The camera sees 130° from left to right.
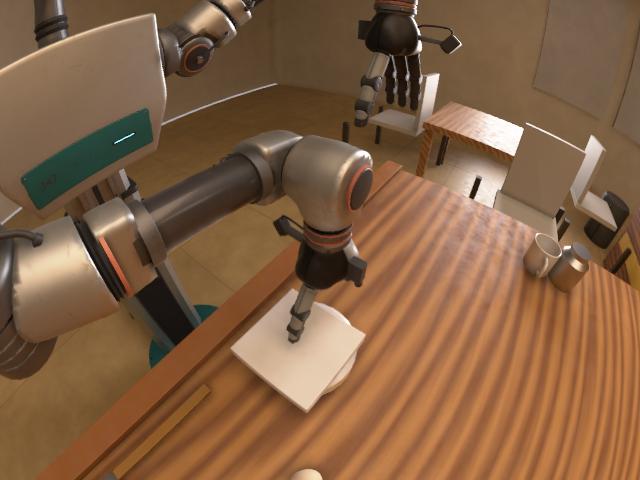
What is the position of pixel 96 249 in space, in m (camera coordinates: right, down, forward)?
(-0.148, 0.006, 0.147)

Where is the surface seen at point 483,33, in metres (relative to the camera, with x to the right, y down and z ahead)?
(2.187, -2.762, 2.622)

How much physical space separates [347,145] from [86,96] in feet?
1.38

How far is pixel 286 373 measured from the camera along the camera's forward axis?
15.58 inches

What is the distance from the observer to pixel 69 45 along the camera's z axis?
0.23m

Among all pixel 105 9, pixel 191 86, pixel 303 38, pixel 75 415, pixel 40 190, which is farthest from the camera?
pixel 303 38

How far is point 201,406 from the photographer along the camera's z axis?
40.7cm

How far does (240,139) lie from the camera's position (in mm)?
3035

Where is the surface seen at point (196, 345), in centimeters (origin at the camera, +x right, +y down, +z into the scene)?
(-23.3, 19.9, 47.5)

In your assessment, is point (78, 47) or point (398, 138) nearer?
point (78, 47)

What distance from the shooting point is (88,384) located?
100.9 centimetres

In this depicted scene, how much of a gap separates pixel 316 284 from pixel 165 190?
0.21 metres

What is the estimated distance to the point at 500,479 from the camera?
29.1cm

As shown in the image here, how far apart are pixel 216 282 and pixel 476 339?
1.42 meters

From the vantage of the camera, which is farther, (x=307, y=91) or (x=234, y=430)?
(x=307, y=91)

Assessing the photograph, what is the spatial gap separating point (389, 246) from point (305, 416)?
0.45 m

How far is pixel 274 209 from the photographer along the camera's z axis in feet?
6.81

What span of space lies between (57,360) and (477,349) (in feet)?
6.67

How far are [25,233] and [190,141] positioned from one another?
3.48 m

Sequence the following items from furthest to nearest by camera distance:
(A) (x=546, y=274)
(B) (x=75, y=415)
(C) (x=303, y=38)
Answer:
(C) (x=303, y=38) → (B) (x=75, y=415) → (A) (x=546, y=274)

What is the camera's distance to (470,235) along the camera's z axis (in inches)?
29.24

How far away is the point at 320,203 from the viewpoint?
0.27 metres
